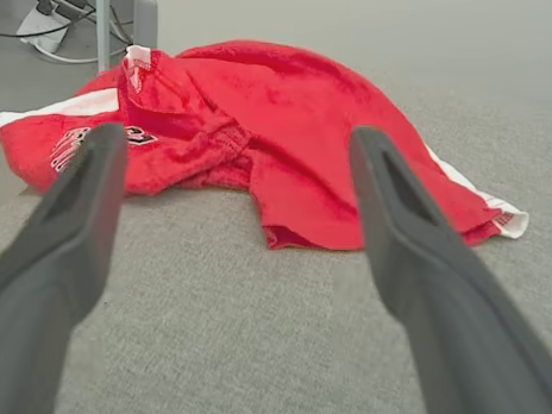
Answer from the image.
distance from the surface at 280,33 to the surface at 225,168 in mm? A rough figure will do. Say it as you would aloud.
six hundred eight millimetres
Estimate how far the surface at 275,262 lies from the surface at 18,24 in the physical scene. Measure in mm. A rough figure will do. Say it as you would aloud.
one thousand four hundred two millimetres
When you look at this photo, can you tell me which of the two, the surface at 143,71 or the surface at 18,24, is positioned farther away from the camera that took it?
the surface at 18,24
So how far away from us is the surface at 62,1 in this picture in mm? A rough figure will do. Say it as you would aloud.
one thousand three hundred fifty-nine millimetres
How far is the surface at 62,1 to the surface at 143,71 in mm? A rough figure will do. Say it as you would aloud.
one thousand one hundred fifteen millimetres
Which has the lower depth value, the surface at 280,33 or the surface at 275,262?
the surface at 275,262
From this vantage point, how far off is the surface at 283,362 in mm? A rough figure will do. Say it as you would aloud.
two hundred sixty millimetres
